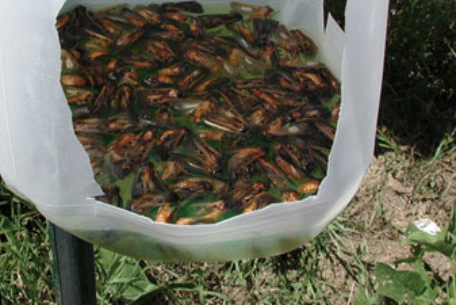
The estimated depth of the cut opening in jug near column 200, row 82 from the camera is 41cm.
